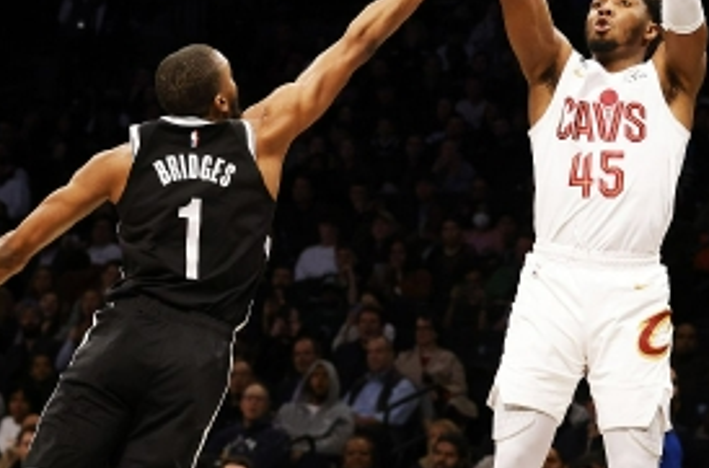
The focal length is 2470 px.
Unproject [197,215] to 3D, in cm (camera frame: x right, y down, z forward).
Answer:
(-50, -6, 793)

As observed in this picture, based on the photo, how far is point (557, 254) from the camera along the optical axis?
8.50 metres

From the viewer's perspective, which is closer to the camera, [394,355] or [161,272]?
[161,272]

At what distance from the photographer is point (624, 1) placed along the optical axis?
8.65m

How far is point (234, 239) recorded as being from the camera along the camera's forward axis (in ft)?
26.1

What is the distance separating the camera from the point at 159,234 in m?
7.97

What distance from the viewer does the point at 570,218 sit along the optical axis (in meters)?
8.46

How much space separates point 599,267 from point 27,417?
362 inches

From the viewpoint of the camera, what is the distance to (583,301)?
8.41 meters

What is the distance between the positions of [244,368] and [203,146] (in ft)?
29.7

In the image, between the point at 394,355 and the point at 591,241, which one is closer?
the point at 591,241

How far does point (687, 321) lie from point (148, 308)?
11139 millimetres

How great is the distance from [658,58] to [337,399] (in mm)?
8626

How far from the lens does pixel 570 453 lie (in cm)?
1570

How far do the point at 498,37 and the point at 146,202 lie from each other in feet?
50.5

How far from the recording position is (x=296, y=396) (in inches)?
677

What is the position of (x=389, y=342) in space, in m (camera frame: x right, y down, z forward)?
(0.25, 0.77, 17.58)

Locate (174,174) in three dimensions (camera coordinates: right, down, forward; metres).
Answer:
(-0.58, -0.19, 7.99)

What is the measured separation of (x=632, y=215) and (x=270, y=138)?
4.24 ft

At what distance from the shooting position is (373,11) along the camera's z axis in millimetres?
8241

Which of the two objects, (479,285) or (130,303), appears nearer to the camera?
(130,303)
